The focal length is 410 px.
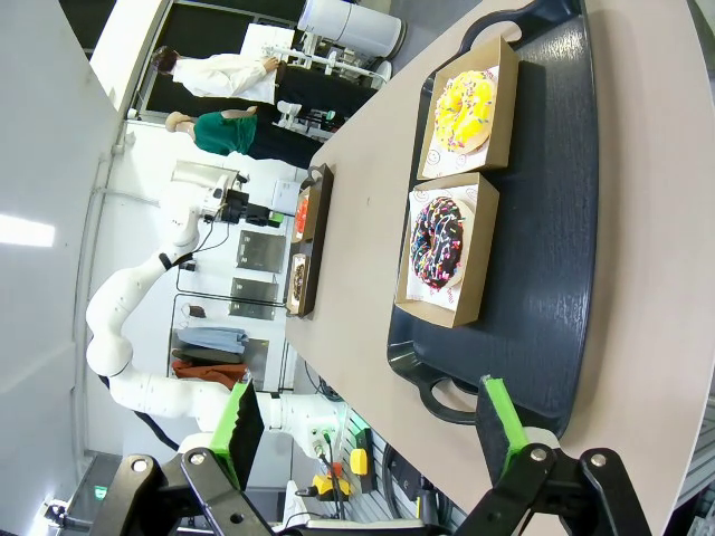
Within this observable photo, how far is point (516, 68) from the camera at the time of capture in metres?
0.346

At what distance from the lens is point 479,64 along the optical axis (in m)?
0.368

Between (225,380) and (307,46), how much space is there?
3273mm

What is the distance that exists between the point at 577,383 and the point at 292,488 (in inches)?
50.23

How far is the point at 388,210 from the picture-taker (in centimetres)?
62.0

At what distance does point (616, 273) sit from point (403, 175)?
388 millimetres

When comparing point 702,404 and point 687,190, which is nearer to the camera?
point 702,404

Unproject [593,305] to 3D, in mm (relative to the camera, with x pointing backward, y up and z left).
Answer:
(-254, -20, -163)

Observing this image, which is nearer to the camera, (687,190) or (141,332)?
(687,190)

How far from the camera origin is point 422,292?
1.381 ft

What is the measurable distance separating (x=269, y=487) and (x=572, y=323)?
445.3 centimetres

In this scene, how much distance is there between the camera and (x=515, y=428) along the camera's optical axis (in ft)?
0.328

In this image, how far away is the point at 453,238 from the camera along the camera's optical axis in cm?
37.2

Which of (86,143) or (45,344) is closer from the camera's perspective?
(45,344)

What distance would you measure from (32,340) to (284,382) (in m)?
2.622

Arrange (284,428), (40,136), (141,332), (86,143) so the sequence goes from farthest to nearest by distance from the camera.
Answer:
1. (141,332)
2. (86,143)
3. (40,136)
4. (284,428)

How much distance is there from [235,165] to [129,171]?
1202 mm

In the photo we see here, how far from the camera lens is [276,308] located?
13.969 feet

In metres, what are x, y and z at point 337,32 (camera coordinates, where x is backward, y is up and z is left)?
(-2.573, 1.773, 0.182)

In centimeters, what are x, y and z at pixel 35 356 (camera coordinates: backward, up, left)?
(-241.8, -63.0, 259.6)

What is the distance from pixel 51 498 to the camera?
2497 mm

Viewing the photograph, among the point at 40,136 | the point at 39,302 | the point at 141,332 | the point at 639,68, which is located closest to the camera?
the point at 639,68

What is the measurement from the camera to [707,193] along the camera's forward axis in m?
0.175
